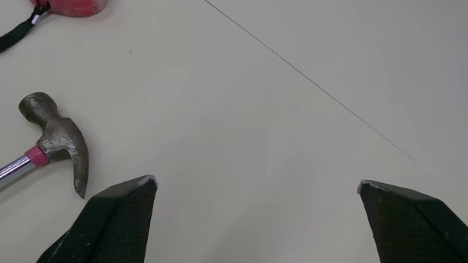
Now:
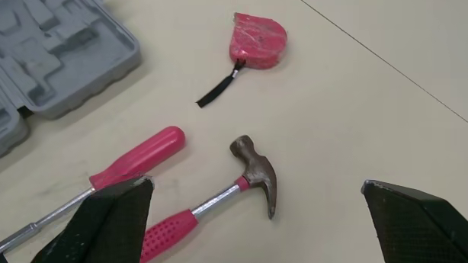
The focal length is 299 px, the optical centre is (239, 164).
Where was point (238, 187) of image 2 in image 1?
[28, 159]
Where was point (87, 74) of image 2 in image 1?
out of view
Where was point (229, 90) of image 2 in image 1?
[26, 40]
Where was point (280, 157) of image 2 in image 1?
[97, 120]
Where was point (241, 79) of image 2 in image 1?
[45, 28]
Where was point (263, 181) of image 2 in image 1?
[64, 148]
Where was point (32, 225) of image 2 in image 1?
out of view
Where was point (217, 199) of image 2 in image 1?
out of view
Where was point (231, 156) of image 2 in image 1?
[25, 122]
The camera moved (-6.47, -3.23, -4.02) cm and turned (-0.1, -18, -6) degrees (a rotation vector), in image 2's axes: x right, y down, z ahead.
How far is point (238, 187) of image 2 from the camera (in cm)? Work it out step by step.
Match in image 1: (28, 159)
Lens distortion: small
With the camera's turn undone = (28, 159) rotated by (0.1, 18, 6) degrees = (148, 145)
Shift in x = 148 − 238 = -90 px
Pixels from centre = 148 − 239 = -91 px
Depth = (focal length × move right − pixels from centre × move ahead) / shift = (299 × (-6.47) − (-91) × (-4.02)) / (-90) = (-1934.53 − 365.82) / (-90) = -2300.35 / (-90) = 25.6 cm
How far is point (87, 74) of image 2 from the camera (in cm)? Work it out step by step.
Match in image 1: out of view, so can't triangulate
Depth by eye ≈ 29.3 cm
